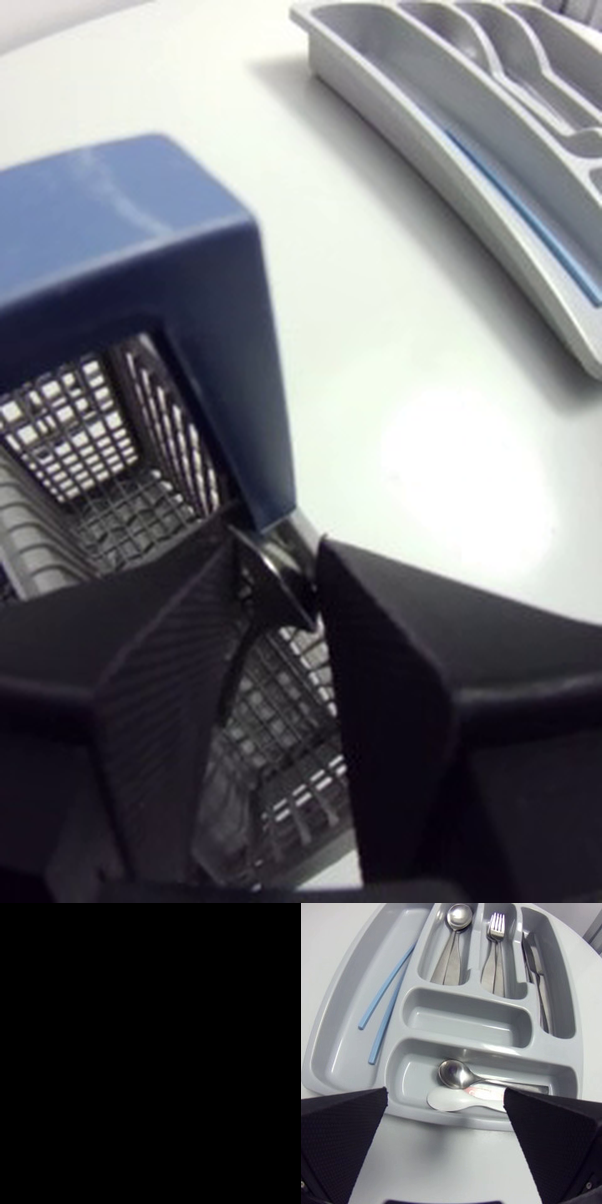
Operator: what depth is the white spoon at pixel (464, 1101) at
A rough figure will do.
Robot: It's about 179 mm away.
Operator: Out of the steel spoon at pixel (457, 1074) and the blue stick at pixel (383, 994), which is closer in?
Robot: The steel spoon sits closer.
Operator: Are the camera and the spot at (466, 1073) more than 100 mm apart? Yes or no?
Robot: yes
